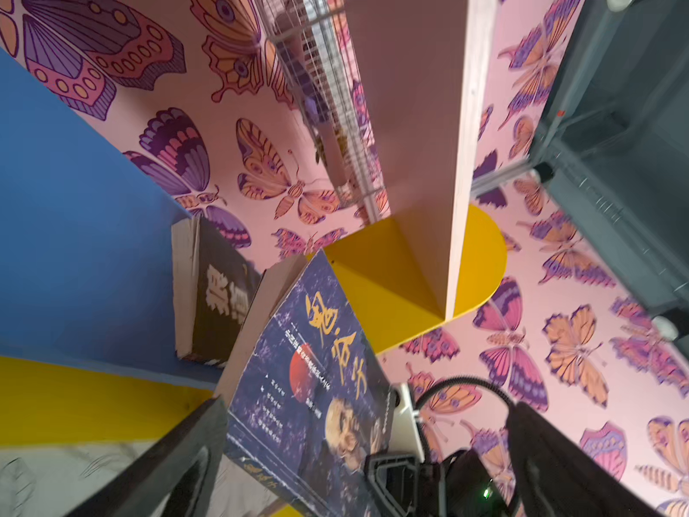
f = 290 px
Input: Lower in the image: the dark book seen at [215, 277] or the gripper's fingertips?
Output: the gripper's fingertips
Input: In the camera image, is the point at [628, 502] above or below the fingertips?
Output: below
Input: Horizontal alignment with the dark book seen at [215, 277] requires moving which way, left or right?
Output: left
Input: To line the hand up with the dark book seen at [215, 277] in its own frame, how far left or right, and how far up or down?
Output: 16.1 centimetres left, 8.0 centimetres down
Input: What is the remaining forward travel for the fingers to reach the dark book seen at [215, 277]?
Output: 21.8 centimetres
